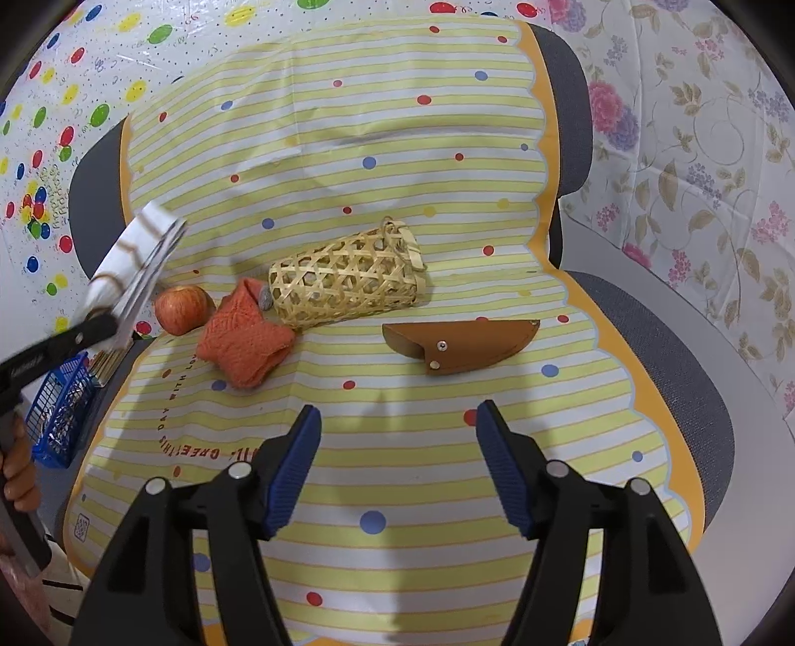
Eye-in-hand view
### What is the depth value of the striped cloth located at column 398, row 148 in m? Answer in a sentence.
Relative to the camera, the striped cloth located at column 398, row 148 sits at a depth of 0.287 m.

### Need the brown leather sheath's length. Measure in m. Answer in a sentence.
The real-world length of the brown leather sheath comes to approximately 0.120 m.

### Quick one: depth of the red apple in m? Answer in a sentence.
The estimated depth of the red apple from the camera is 0.333 m.

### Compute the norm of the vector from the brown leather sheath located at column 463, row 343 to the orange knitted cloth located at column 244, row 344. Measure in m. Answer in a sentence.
The actual distance between the brown leather sheath and the orange knitted cloth located at column 244, row 344 is close to 0.183 m.

